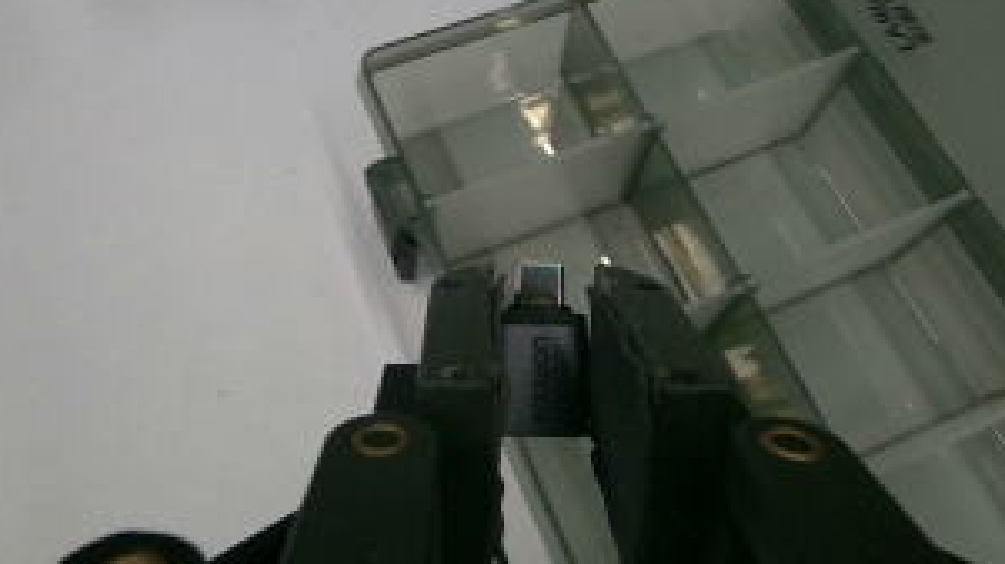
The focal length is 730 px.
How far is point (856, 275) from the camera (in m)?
0.214
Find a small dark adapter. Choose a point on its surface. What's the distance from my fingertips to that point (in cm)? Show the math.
Where the fingertips would meet: pixel (527, 312), depth ≈ 11.2 cm
Small dark adapter: pixel (542, 328), depth ≈ 8.5 cm
Forward = object depth - fingertip depth = 8.5 - 11.2 = -2.7 cm
Right of the fingertips ≈ 0.0 cm
Down from the fingertips ≈ 0.0 cm
Total distance = √(forward² + right² + down²) = √((-2.7)² + 0.0² + 0.0²) = 2.7 cm
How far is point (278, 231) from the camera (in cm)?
22.5
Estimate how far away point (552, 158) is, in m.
0.183
